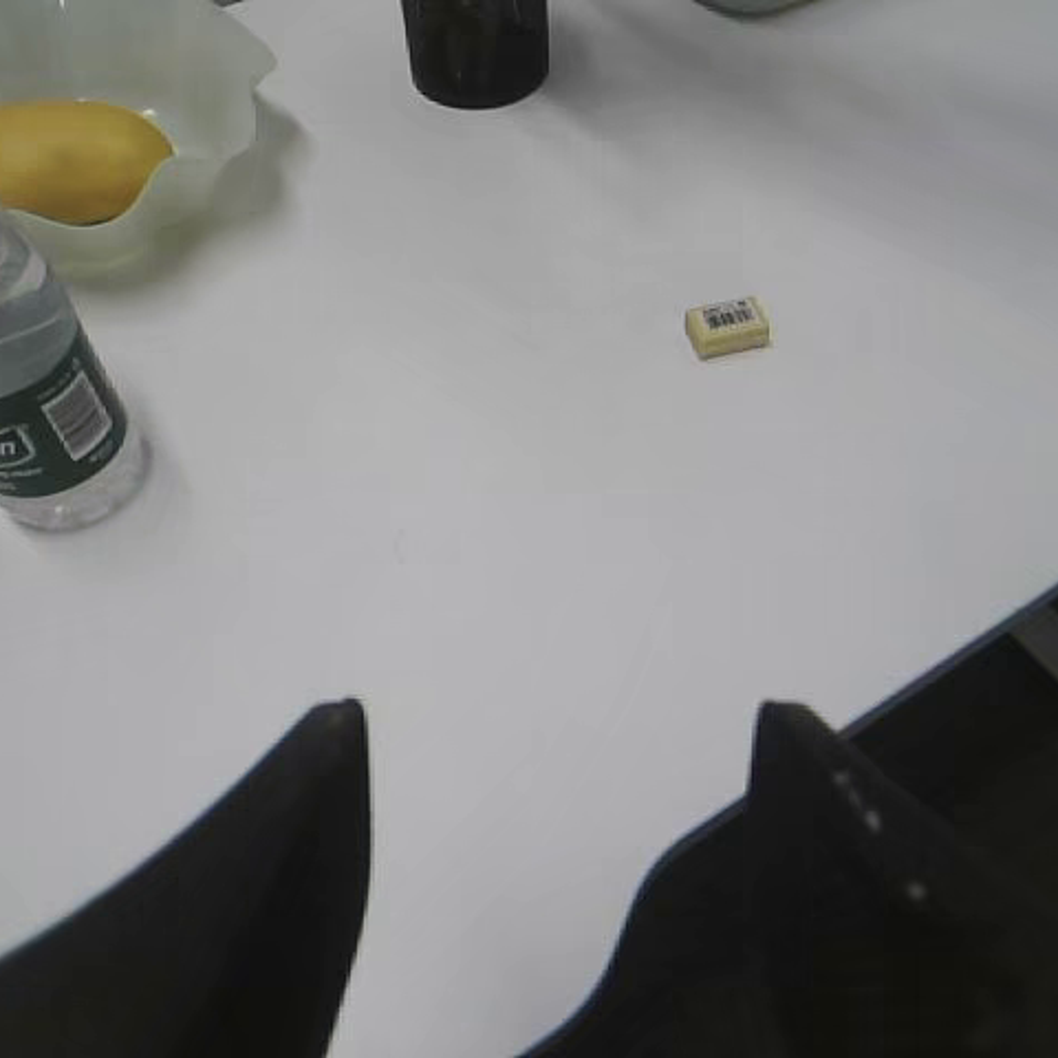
If a bug swapped left and right in a detector, which object would it wrongly call the right one, the bottle at <5, 353> or the loose eraser?
the bottle

Which way in the image should the loose eraser be dragged so it ends up nearer the mango, left or right?
left

Moving the mango away from the photo's centre by pulling: which side is the puller on, left or right?
left

A scan reads the image's pixels row by row starting from the top. Which does it reach first, the mango or the loose eraser?
the mango

Printing this photo line by line beginning at the top, would the bottle at <5, 353> start printing later than the mango?
yes

